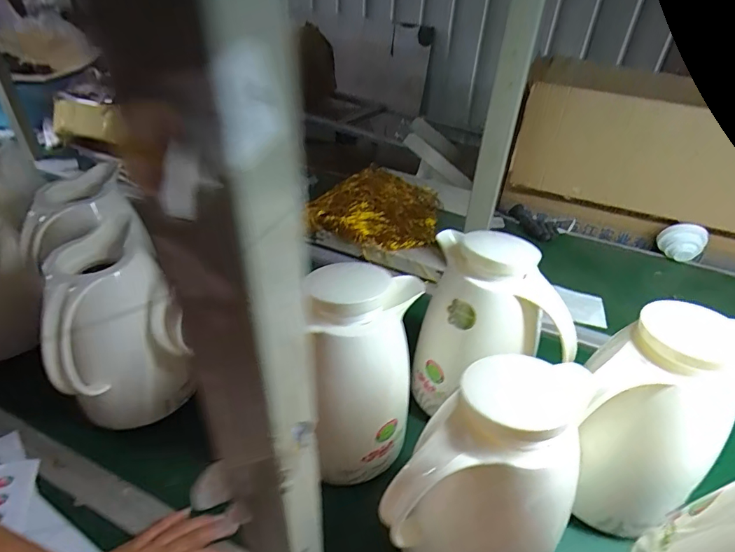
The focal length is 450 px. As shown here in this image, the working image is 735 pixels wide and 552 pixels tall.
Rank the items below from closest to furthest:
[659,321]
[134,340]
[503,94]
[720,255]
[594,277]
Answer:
1. [659,321]
2. [134,340]
3. [503,94]
4. [594,277]
5. [720,255]

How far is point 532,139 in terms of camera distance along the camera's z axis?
39.42 inches

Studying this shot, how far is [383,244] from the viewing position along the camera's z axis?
0.88 meters

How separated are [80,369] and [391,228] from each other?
57.8cm

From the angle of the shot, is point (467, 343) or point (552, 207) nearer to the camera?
point (467, 343)

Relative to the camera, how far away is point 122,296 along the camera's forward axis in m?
0.50

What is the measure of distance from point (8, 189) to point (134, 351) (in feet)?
1.52

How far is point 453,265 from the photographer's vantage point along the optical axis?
1.799 ft

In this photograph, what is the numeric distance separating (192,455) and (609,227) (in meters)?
0.99

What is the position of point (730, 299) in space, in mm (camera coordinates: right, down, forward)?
(736, 48, 905)

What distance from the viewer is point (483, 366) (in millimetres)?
396

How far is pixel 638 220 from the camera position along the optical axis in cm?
102.0

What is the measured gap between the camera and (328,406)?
499 mm

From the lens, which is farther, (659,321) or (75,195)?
(75,195)

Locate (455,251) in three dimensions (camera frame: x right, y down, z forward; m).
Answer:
(0.107, -0.029, 0.542)

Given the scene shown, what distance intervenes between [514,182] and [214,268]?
40.15 inches

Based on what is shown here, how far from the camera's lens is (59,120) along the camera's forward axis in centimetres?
117.2

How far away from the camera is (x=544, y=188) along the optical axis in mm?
1036

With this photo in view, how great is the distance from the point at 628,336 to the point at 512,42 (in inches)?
15.65

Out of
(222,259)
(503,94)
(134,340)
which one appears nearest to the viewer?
(222,259)

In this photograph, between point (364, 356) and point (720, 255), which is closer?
point (364, 356)

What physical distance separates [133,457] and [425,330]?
46.9 centimetres

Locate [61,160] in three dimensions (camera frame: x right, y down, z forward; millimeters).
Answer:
(-836, -316, 1218)
